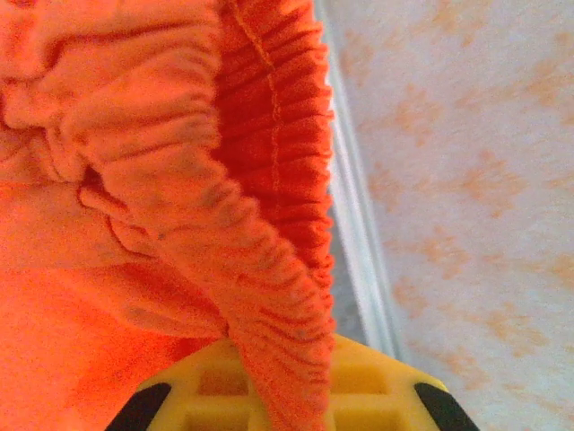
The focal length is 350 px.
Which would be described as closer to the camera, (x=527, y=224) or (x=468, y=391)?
(x=527, y=224)

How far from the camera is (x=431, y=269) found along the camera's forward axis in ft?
1.226

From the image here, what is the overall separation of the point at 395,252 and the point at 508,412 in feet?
0.627

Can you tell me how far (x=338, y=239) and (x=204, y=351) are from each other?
0.270 m

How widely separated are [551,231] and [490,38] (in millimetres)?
149

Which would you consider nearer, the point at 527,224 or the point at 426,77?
the point at 527,224

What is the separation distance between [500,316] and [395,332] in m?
0.134

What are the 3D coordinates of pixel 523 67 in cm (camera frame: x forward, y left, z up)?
(24.0, -16.1, 10.0)

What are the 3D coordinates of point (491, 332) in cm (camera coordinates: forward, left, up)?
(33.5, -19.3, -11.6)

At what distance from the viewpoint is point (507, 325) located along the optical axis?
31.8 cm

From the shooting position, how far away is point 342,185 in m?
0.341

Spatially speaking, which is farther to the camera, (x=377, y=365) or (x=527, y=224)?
(x=527, y=224)

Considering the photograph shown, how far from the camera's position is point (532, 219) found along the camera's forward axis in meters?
0.268

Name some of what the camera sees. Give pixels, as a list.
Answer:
- gathered waistband (269, 269)

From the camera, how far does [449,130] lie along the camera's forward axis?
0.997ft

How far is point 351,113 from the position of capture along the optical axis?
0.391 meters

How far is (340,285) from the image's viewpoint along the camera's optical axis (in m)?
0.341

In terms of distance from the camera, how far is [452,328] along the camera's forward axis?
0.376 m
